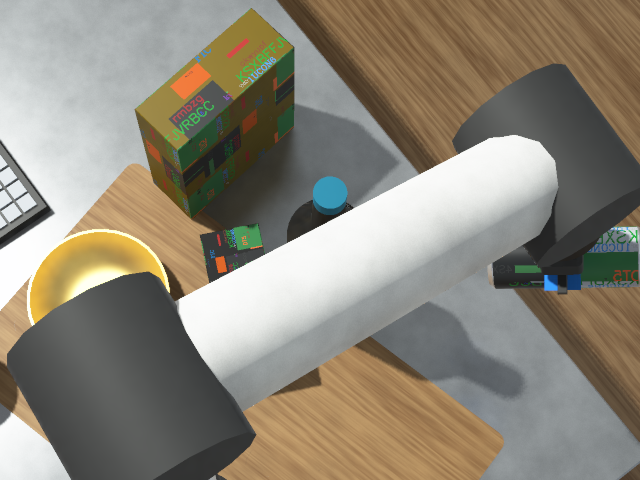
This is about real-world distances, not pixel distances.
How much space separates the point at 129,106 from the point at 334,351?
2.540 feet

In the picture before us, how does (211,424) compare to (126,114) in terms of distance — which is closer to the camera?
(211,424)

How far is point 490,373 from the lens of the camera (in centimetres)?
147.3

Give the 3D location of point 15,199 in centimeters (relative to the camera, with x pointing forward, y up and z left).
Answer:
(150.8, 4.4, 33.0)

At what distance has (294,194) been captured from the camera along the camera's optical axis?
1532mm

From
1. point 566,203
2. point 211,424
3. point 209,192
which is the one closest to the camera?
point 211,424

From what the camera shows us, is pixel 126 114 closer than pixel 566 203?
No

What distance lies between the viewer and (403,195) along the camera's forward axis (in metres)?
0.91

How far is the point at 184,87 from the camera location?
1.35 meters

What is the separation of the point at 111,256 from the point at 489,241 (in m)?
0.66

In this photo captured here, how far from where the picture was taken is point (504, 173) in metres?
0.94

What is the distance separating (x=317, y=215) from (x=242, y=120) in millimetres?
210

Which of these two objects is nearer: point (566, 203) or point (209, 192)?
point (566, 203)

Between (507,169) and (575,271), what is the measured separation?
0.22m

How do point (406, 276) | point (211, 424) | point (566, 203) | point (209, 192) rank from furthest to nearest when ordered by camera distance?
point (209, 192) > point (566, 203) > point (406, 276) > point (211, 424)

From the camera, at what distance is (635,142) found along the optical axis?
2.45 meters

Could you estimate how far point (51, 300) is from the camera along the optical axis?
1.48 m

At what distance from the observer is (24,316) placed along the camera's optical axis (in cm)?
148.2

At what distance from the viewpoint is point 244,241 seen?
1438 millimetres

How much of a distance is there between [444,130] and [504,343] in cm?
101.2

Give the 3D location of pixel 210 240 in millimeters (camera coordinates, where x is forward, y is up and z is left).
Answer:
(1438, -1, 113)

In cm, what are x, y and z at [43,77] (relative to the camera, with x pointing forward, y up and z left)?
(157.0, 18.3, 31.2)

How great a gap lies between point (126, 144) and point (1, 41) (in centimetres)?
19.3
